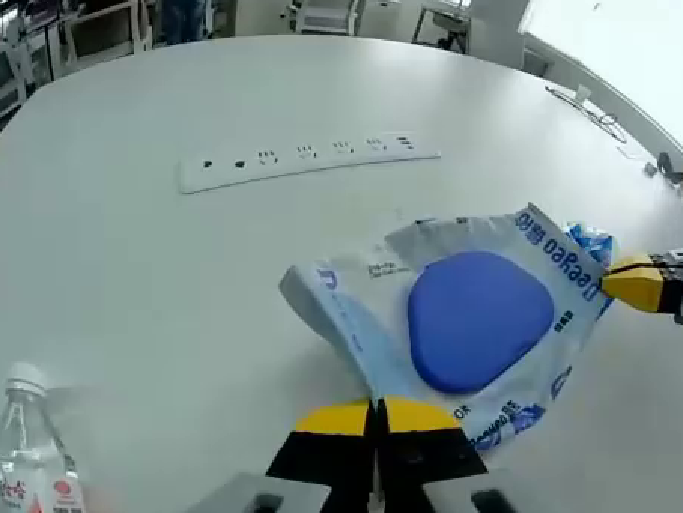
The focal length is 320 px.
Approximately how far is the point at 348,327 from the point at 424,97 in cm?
49.9

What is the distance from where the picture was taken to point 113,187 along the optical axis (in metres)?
0.251

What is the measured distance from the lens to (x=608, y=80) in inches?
52.95

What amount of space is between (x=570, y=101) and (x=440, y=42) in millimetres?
1880

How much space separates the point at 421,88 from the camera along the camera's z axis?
1.718 feet

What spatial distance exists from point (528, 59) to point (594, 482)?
8.215 feet

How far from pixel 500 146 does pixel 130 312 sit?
499mm

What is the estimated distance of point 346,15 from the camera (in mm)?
2123

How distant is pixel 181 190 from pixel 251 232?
8.9cm

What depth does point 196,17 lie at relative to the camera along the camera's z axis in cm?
168.6

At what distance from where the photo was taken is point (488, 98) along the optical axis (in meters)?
0.581

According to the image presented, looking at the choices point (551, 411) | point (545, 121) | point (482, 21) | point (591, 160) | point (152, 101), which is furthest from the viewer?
point (482, 21)

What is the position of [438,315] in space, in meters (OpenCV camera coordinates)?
(0.046, 0.028, 0.144)

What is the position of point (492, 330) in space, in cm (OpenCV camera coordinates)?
(7.6, 3.8, 14.5)

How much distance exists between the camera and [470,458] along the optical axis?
0.067 m

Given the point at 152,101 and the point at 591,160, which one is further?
the point at 591,160

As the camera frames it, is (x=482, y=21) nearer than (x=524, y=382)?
No

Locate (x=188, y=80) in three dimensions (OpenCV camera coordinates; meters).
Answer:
(-0.260, -0.286, 0.420)

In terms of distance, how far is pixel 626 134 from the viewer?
991mm

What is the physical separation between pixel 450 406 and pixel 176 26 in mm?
2698

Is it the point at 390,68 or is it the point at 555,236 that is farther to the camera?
the point at 390,68

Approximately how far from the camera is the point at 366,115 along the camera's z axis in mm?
398

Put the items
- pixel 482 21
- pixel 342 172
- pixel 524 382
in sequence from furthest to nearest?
pixel 482 21, pixel 342 172, pixel 524 382
